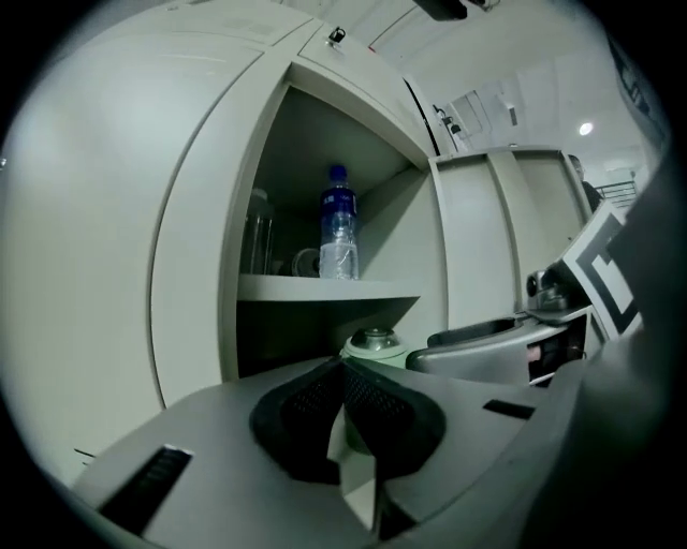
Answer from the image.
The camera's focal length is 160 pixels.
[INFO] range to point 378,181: 0.33 meters
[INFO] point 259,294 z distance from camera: 0.12 meters
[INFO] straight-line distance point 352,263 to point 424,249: 0.12 meters
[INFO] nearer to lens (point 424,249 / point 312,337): point 424,249
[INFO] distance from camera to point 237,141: 0.06 meters
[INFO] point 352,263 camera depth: 0.26 meters
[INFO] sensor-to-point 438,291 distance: 0.23 meters
